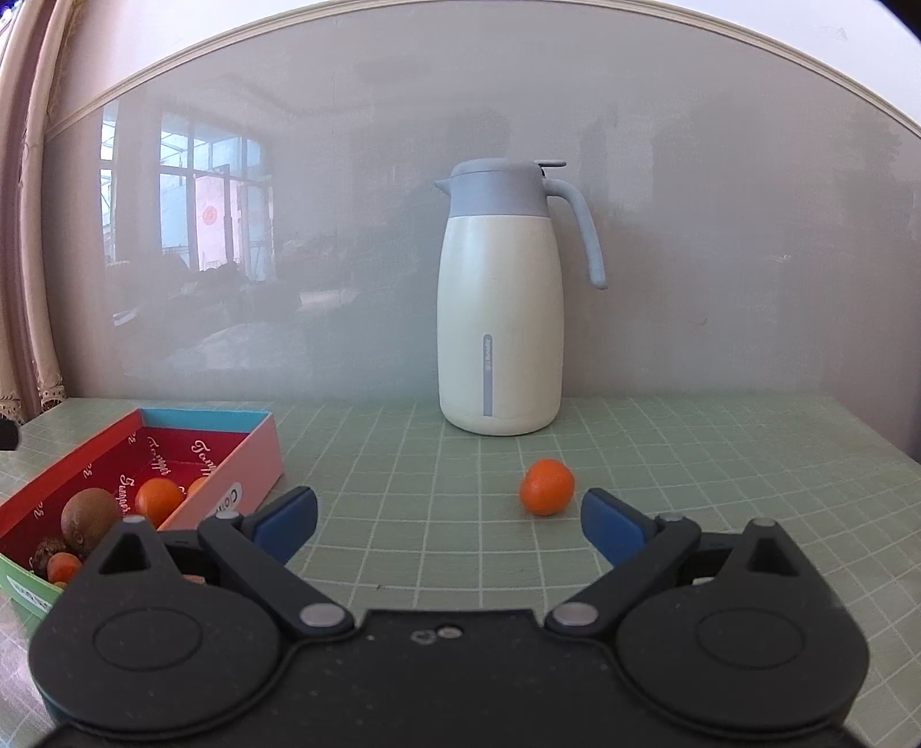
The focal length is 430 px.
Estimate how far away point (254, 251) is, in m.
0.500
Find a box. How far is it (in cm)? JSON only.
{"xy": [101, 466], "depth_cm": 28.7}
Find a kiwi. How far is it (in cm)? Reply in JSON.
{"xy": [91, 512], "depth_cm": 20.9}
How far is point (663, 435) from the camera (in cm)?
39.5
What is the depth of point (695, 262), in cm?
46.1
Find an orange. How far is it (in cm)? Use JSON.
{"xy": [548, 484], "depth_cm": 28.2}
